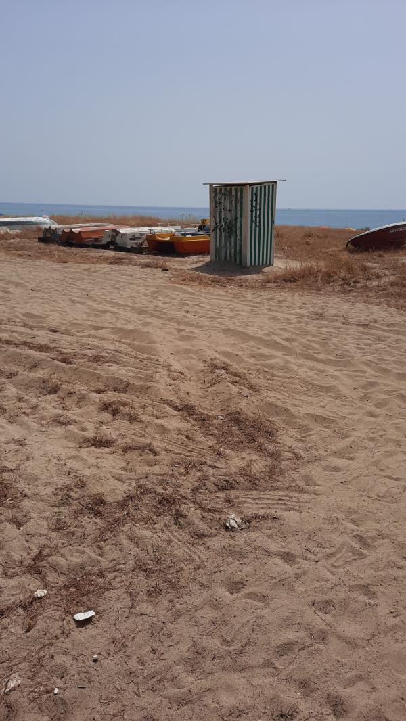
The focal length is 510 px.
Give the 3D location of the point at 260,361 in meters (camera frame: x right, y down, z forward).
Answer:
(0.65, 0.01, 5.74)

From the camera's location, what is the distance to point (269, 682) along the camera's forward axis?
2.18 metres

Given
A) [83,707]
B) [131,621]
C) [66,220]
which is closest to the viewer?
[83,707]

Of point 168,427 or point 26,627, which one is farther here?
point 168,427

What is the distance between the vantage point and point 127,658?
2283 millimetres

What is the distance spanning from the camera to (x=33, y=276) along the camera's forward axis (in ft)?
33.0

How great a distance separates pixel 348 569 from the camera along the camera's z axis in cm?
281

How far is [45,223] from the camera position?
72.0 ft

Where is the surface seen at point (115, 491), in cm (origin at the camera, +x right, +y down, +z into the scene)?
(-58, 87, 339)

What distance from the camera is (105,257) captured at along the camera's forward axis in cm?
1330

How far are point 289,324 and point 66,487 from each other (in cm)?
453

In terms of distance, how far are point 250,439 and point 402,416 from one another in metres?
1.44

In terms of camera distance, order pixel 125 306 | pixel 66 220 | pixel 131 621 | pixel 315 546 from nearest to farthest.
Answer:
pixel 131 621, pixel 315 546, pixel 125 306, pixel 66 220

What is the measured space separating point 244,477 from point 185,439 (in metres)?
0.64

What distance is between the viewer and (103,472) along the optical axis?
3.56 m

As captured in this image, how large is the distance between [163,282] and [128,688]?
819 centimetres

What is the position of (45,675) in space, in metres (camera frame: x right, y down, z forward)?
(-0.67, 1.35, 2.19)

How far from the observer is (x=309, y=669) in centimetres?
223

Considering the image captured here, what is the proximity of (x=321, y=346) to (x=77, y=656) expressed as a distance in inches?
186

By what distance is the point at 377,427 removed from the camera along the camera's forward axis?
4.34 meters

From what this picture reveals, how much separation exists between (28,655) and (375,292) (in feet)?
27.6

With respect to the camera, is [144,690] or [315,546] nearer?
[144,690]

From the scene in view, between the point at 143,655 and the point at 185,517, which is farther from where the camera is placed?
the point at 185,517
